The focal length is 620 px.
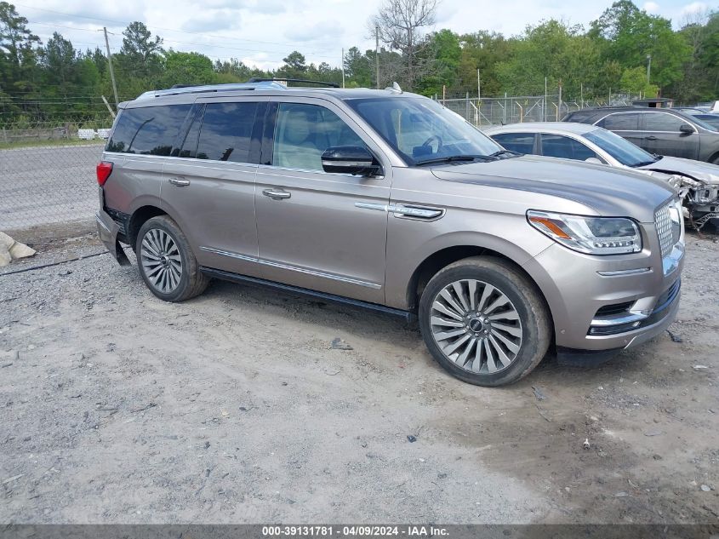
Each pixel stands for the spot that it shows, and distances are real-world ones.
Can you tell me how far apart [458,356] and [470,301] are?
426 millimetres

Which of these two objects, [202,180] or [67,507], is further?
[202,180]

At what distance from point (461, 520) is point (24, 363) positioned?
12.3 ft

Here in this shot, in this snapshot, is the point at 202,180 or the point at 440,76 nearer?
the point at 202,180

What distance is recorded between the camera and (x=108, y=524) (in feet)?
10.0

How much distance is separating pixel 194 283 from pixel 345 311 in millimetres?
1508

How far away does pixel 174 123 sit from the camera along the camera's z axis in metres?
5.98

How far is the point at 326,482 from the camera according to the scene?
3332 millimetres

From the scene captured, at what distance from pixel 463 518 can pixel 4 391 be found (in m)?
3.40

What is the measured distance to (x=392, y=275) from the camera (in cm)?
455

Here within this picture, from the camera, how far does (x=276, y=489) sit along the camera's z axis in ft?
10.8

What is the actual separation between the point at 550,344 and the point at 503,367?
1.60ft

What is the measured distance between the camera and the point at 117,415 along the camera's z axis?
13.4 ft

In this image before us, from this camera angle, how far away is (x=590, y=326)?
388 centimetres

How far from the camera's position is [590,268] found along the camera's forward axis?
378cm

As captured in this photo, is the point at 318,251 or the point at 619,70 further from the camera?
the point at 619,70

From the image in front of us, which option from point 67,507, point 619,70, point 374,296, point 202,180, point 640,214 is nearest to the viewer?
point 67,507

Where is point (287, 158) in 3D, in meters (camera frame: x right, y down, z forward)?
(-0.59, -0.91, 5.13)

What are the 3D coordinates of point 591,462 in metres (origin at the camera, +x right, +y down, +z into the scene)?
(1.29, 1.07, 3.45)

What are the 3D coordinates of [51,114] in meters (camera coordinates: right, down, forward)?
(-19.96, -10.04, 40.41)

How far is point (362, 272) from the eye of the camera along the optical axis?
470cm

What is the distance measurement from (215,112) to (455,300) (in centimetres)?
289

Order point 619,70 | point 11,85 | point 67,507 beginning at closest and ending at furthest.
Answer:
1. point 67,507
2. point 11,85
3. point 619,70
